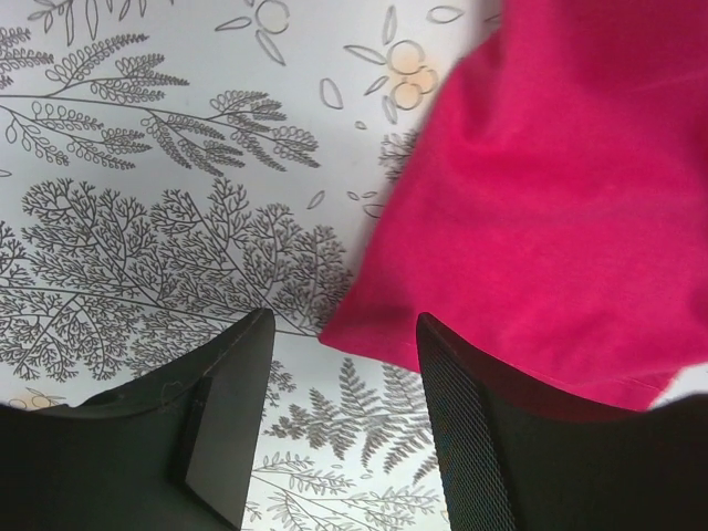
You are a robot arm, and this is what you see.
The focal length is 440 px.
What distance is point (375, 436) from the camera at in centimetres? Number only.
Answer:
19.5
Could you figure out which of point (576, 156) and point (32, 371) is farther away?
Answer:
point (32, 371)
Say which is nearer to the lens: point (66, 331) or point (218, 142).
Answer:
point (218, 142)
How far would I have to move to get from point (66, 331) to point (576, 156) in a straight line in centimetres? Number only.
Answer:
18.1
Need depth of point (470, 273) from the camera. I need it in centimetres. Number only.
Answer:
15.3
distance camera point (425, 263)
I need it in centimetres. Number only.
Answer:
14.9
